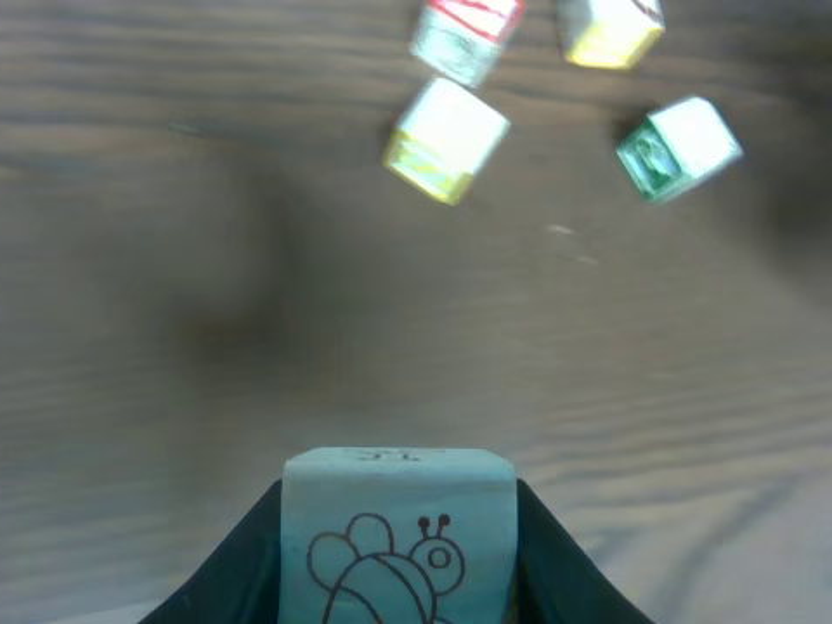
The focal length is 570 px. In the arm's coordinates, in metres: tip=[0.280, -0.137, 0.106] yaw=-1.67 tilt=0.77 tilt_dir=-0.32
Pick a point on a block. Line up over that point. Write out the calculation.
Block: pixel (399, 513)
Going straight down, the gripper lands at: (388, 512)
Gap right in the image ≈ -0.002 m
Gap up in the image ≈ 0.001 m
Image right, in the arm's axes = (cos(yaw), sin(yaw)) = (cos(-1.67), sin(-1.67)) = (-0.099, -0.995)
Image up, in the arm's axes = (-sin(yaw), cos(yaw)) = (0.995, -0.099)
Move = gap right × image right + gap up × image up = -0.002 × (-0.099, -0.995) + 0.001 × (0.995, -0.099) = (0.001, 0.002) m
Target = tip + move = (0.280, -0.137) + (0.001, 0.002) = (0.281, -0.135) m
Length of the move = √(0.001² + 0.002²) = 0.002 m
Already lined up (within 0.02 m)? 0.002 < 0.02, so yes
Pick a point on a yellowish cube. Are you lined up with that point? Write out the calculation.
Yellowish cube: pixel (611, 28)
Going straight down, the gripper lands at: (388, 512)
Gap right in the image ≈ 0.117 m
Gap up in the image ≈ 0.203 m
Image right, in the arm's axes = (cos(yaw), sin(yaw)) = (cos(-1.67), sin(-1.67)) = (-0.099, -0.995)
Image up, in the arm's axes = (-sin(yaw), cos(yaw)) = (0.995, -0.099)
Move = gap right × image right + gap up × image up = 0.117 × (-0.099, -0.995) + 0.203 × (0.995, -0.099) = (0.190, -0.137) m
Target = tip + move = (0.280, -0.137) + (0.190, -0.137) = (0.470, -0.274) m
Length of the move = √(0.190² + (-0.137)²) = 0.234 m
Lined up (within 0.02 m)? 0.234 ≥ 0.02, so no
